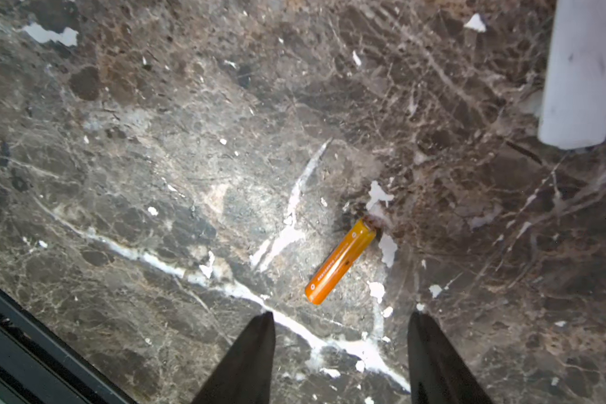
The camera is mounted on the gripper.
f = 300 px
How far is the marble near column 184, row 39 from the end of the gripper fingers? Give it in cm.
about 13.5 centimetres

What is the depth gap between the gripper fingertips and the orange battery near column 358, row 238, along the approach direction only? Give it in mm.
about 45 millimetres

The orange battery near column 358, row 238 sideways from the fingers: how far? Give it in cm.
1.0 centimetres to the right

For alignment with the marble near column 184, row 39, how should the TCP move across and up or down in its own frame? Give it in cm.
7.1 centimetres to the left and 7.0 centimetres up

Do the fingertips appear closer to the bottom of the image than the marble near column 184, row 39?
yes

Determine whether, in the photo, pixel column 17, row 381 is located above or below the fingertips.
below

